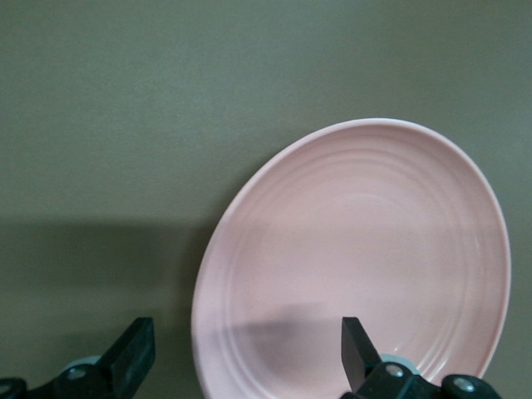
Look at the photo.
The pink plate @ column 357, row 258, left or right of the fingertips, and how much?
right: 6.3cm

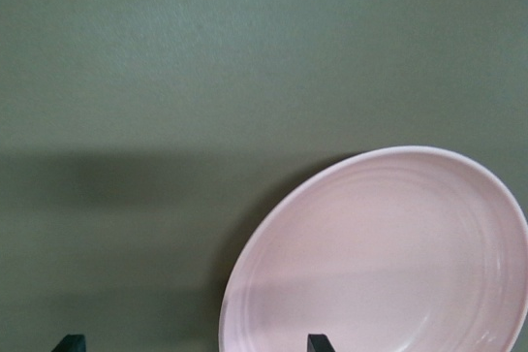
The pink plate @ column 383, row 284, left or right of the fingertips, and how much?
right: 11.3cm

